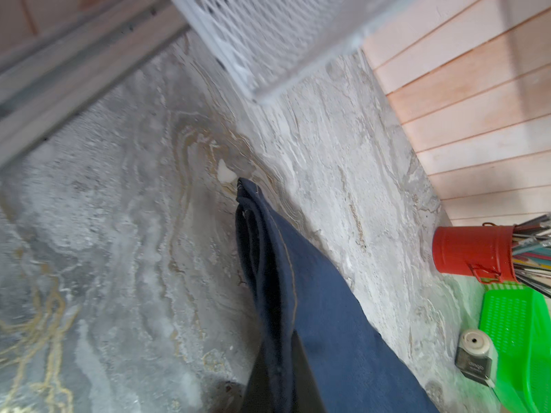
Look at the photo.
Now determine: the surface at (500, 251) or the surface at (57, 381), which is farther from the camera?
the surface at (500, 251)
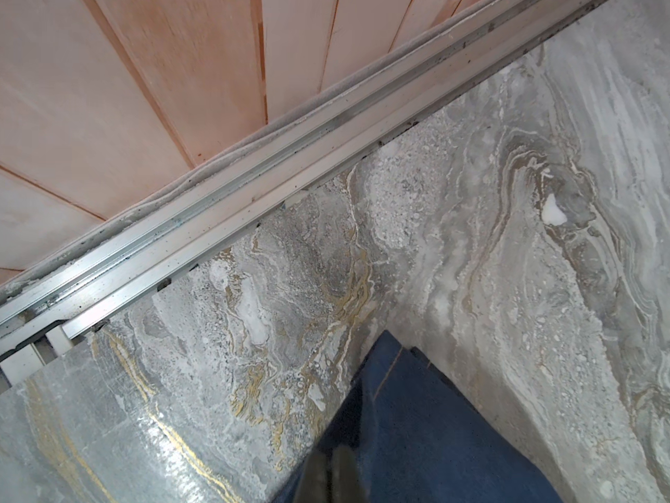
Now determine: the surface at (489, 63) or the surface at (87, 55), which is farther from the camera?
the surface at (489, 63)
